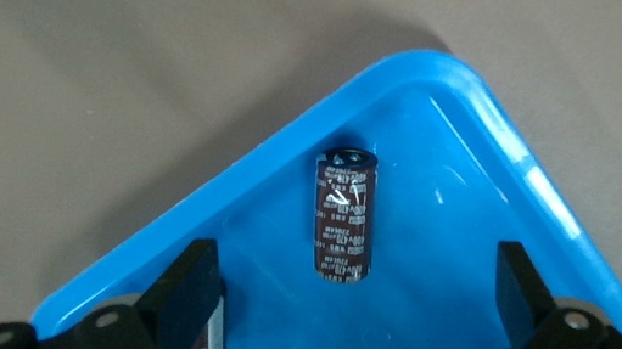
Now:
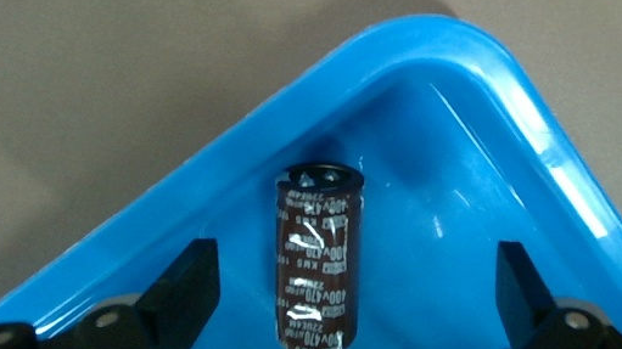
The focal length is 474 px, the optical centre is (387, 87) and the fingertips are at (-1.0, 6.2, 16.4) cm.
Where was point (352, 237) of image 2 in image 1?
[369, 200]
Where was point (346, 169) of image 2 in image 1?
[365, 153]
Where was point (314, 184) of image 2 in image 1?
[343, 162]
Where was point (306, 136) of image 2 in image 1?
[336, 131]
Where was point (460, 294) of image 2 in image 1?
[451, 247]
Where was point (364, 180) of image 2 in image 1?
[378, 161]
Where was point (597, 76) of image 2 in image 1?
[547, 88]
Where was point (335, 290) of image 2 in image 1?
[357, 235]
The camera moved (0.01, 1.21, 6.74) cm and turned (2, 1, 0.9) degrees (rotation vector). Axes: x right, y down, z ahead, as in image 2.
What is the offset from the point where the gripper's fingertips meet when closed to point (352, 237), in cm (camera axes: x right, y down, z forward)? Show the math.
Same point in image 1: (369, 200)
Lens distortion: small
Without the rotation = (369, 200) rotated by (-2, -1, -0.9) degrees = (362, 218)
Disparity in y = 218 - 237 = -19 px
Pixels from centre = 218 - 87 = 131 px
Depth = (focal length * move down - pixels from centre * move ahead) / disparity = (474 * 1.21 - 131 * 6.74) / (-19) = (573.54 - 882.94) / (-19) = -309.4 / (-19) = 16.3 cm
Right of the camera = (x - centre x) * depth / focal length = (352 - 387) * 16.3 / 474 = -1.2 cm
Down from the camera = (y - centre y) * depth / focal length = (237 - 87) * 16.3 / 474 = 5.2 cm
From the fingertips = (right, down, depth) - fingertips = (-1.2, 5.2, 16.3) - (-1.0, 6.2, 16.4) = (-0.2, -1.0, -0.1) cm
Between the fingers? maybe
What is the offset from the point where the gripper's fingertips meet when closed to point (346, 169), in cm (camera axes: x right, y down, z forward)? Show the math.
Same point in image 1: (365, 153)
Lens distortion: small
Without the rotation = (365, 153) rotated by (-2, -1, -0.9) degrees = (358, 170)
Disparity in x = 358 - 346 = 12 px
Pixels from centre = 358 - 387 = -29 px
Depth = (focal length * move right - pixels from centre * move ahead) / disparity = (474 * 0.01 - (-29) * 6.74) / 12 = (4.74 - (-195.46)) / 12 = 200.2 / 12 = 16.7 cm
Right of the camera = (x - centre x) * depth / focal length = (346 - 387) * 16.7 / 474 = -1.4 cm
Down from the camera = (y - centre y) * depth / focal length = (169 - 87) * 16.7 / 474 = 2.9 cm
From the fingertips = (right, down, depth) - fingertips = (-1.4, 2.9, 16.7) - (-1.0, 6.2, 16.4) = (-0.4, -3.3, 0.3) cm
Between the fingers? no
